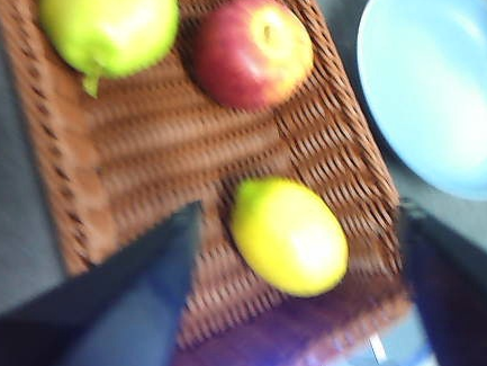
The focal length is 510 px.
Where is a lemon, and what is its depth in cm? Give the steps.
Location: (288, 237)
Edge pixels: (244, 179), (329, 289)
Size in the image = sqrt((329 - 244)^2 + (289 - 179)^2) = 139 px
Physical size: about 8.1 cm
Depth = focal length * physical size / size in the image = 510 * 8.1 / 139 = 29.7 cm
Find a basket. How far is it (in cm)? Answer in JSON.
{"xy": [134, 170], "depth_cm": 31.2}
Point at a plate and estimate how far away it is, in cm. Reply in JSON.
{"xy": [450, 85], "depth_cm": 50.3}
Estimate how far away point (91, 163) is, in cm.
28.9
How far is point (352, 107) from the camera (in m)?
0.345
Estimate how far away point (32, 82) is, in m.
0.251
